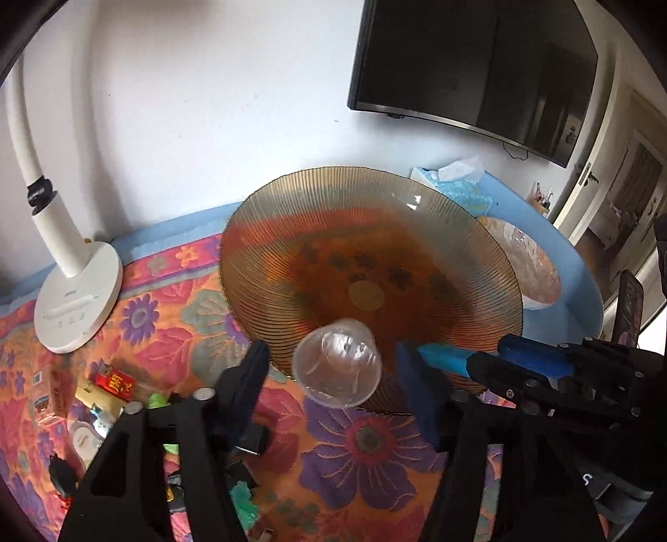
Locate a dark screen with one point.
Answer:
(480,63)

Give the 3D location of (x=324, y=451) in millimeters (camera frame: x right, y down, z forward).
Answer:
(-4, 126, 157)

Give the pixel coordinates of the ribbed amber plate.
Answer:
[292,234]

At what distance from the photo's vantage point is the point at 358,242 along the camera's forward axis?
1.005 ft

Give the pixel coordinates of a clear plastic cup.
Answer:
[337, 368]

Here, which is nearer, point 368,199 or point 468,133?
point 368,199

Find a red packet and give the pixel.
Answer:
(115, 382)

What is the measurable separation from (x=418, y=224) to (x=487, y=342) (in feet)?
0.565

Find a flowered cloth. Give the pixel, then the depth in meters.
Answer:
[367,442], 0.163 meters

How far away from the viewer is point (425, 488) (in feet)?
0.453

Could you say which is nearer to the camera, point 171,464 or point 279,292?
point 171,464

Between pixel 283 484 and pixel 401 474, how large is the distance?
87mm

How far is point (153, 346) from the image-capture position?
0.187 m

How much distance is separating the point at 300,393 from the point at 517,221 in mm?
462

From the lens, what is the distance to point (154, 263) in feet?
0.802

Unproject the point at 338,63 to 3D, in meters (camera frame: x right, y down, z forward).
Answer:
(0.011, -0.288, 0.255)

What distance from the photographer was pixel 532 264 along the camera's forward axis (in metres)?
0.347

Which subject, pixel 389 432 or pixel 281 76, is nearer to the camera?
pixel 389 432

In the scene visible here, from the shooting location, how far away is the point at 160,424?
0.058 m

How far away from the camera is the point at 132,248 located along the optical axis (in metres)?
0.257

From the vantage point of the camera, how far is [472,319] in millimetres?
225

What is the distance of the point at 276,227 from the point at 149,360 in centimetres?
18.2
